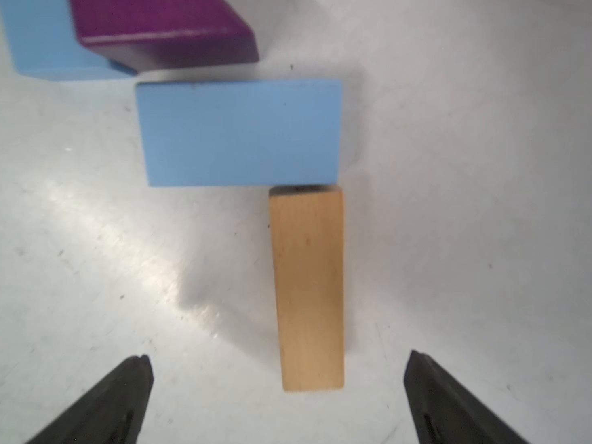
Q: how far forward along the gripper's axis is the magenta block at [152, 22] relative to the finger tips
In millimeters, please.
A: 10 mm
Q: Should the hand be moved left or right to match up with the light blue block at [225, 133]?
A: left
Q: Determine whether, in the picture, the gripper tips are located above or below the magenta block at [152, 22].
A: below
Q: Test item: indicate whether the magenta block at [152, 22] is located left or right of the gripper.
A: left
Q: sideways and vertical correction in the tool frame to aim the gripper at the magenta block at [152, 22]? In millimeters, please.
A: left 29 mm and up 97 mm
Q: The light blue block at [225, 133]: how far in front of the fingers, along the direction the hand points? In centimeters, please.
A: 1.8 cm
